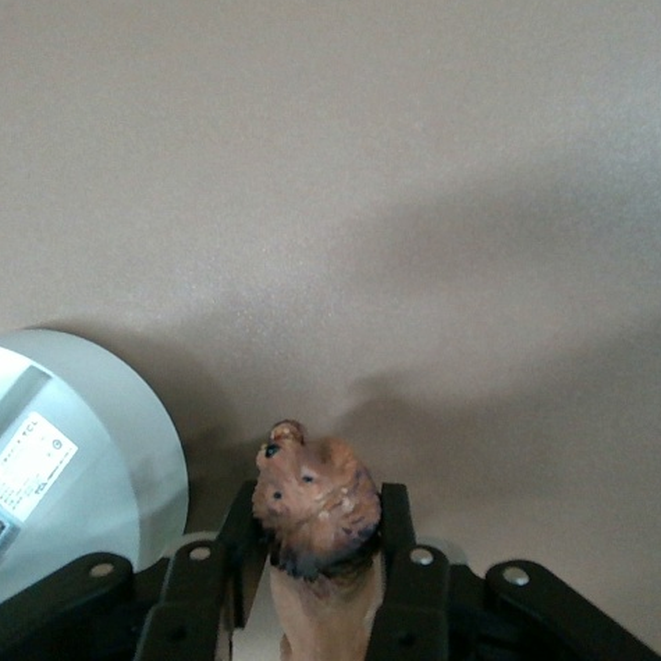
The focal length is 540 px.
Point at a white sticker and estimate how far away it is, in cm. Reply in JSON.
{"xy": [13, 473], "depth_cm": 18.2}
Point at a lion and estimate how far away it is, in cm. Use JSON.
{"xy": [315, 529], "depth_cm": 12.6}
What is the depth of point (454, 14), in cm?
18.0
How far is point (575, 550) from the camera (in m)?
0.191
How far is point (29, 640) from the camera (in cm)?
9.0
